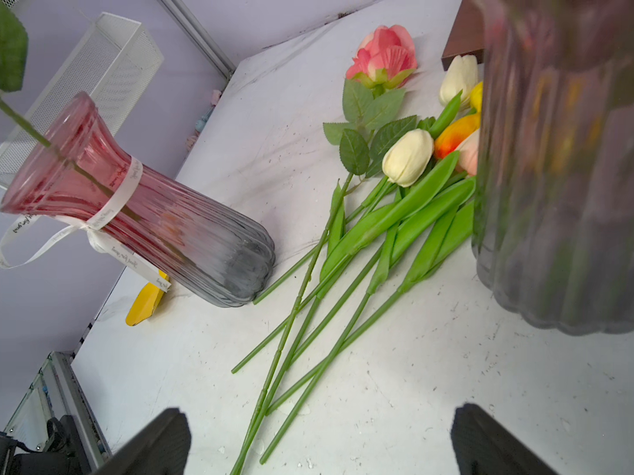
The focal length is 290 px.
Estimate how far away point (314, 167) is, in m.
0.385
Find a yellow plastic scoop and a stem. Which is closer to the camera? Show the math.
Yellow plastic scoop: pixel (149, 296), depth: about 46.4 cm
Stem: pixel (341, 341), depth: about 25.4 cm
Depths: 25.4 < 46.4
Closer: stem
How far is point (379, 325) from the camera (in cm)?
24.9
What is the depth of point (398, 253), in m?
0.249
